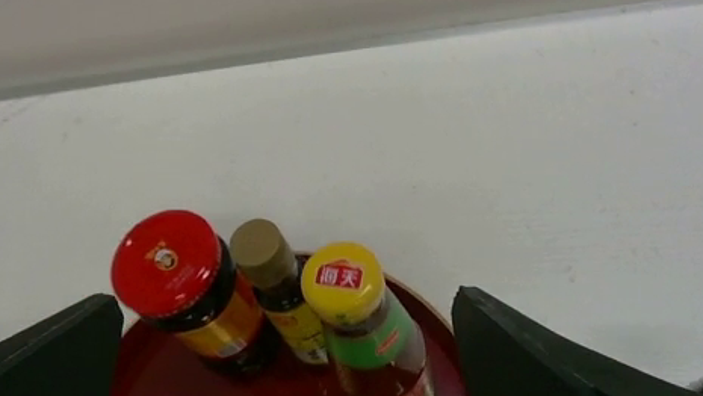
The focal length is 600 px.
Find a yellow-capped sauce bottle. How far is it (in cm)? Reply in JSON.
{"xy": [374, 342], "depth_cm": 26.3}
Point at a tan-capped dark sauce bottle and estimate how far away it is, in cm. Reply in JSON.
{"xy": [263, 256], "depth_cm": 29.8}
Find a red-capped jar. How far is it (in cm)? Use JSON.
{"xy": [176, 275], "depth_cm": 32.7}
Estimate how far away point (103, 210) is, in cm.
55.2
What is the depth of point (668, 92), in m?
0.458
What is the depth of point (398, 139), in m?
0.503
